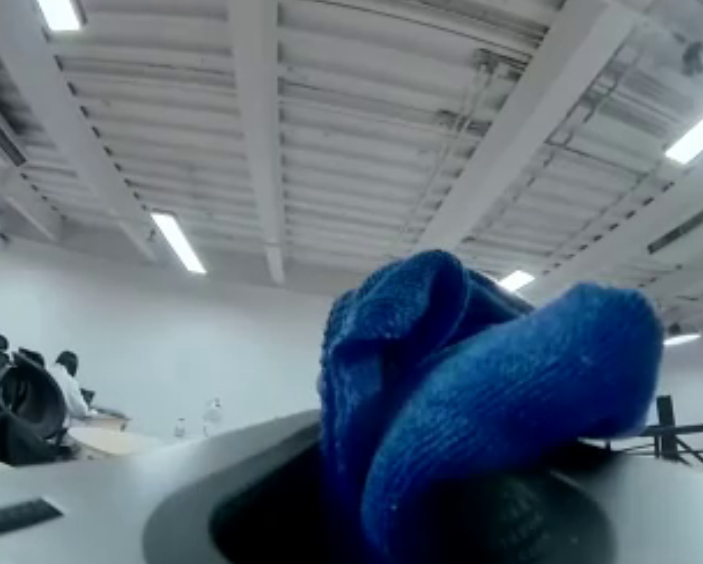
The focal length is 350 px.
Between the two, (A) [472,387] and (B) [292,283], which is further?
(B) [292,283]

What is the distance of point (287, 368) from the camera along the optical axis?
12.176 feet

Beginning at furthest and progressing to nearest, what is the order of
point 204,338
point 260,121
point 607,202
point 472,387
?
point 204,338
point 607,202
point 260,121
point 472,387

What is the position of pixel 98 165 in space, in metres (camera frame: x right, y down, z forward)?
(-2.255, -0.949, 2.655)

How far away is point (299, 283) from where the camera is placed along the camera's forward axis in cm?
402.4

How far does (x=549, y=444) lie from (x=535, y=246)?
364.4 centimetres

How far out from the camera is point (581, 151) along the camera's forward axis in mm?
1983

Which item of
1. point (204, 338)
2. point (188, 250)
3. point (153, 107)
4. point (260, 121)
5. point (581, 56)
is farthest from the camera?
point (204, 338)

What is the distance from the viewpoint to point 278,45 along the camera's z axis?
5.284 ft

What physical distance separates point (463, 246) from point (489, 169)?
1.49m

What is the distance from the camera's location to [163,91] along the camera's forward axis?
2.00 m

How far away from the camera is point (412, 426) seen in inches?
3.05

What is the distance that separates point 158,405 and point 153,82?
3.05 meters

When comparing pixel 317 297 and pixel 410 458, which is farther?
pixel 317 297

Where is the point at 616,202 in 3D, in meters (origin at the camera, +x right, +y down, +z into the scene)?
(2.211, -0.617, 2.387)

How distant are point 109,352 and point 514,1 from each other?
459.4 cm

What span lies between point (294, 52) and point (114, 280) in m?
3.44

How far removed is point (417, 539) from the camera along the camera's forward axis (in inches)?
3.03

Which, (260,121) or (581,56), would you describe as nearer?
(581,56)

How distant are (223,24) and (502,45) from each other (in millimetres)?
1499

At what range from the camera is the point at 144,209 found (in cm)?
350.2

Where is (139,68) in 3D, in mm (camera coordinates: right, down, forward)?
(-1398, -1311, 1834)

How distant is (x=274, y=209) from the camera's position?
278.2 centimetres
